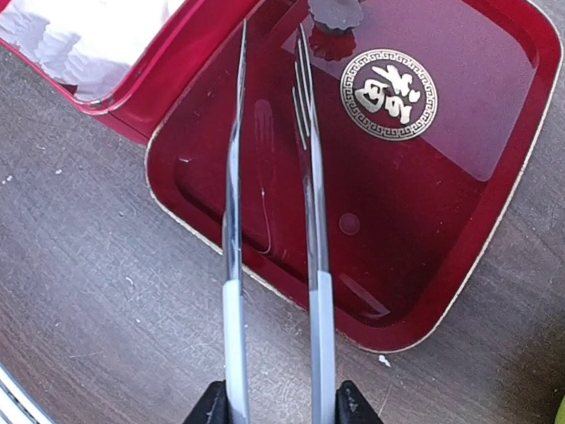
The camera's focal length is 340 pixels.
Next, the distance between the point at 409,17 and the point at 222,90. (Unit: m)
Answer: 0.12
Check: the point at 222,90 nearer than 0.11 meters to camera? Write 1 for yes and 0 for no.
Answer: 0
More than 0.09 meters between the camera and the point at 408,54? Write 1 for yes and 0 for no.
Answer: 1
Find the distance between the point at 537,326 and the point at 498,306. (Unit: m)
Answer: 0.04
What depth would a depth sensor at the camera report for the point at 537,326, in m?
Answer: 0.16
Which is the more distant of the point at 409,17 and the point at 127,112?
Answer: point at 409,17
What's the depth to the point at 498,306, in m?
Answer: 0.16
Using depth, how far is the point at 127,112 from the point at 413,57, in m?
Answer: 0.16
